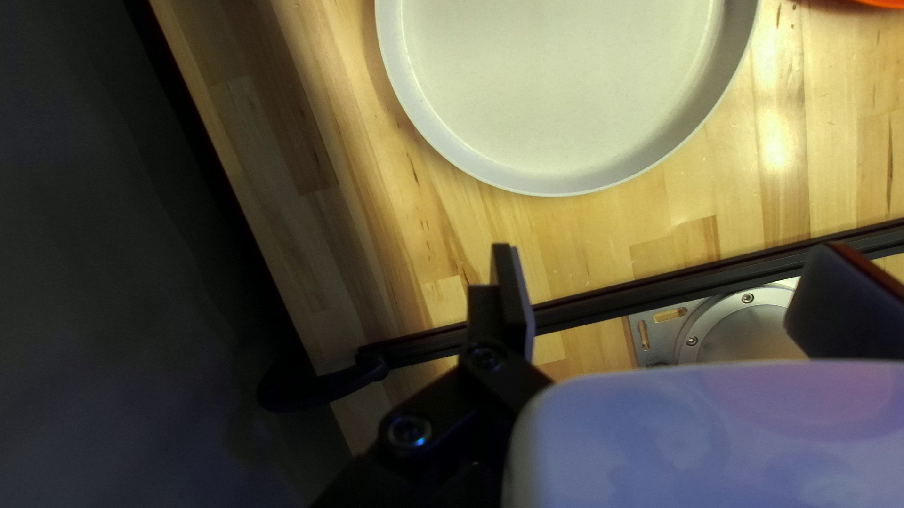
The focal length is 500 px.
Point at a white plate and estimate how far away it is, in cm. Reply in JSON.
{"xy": [557, 91], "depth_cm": 36.1}
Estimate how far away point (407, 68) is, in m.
0.35
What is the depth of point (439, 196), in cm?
39.6
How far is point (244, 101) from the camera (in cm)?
37.5
